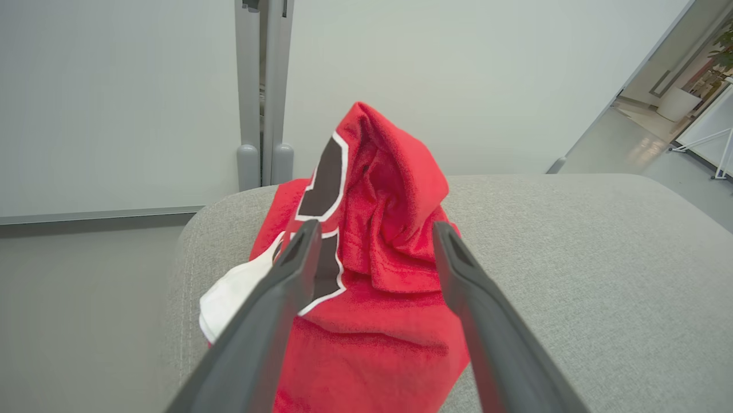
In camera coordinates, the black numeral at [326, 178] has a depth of 13.3 cm.
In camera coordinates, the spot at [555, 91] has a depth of 74.0 cm.
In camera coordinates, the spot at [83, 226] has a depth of 57.7 cm.
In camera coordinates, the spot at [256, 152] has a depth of 56.7 cm.
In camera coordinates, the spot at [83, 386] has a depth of 40.3 cm.
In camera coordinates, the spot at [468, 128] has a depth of 73.1 cm.
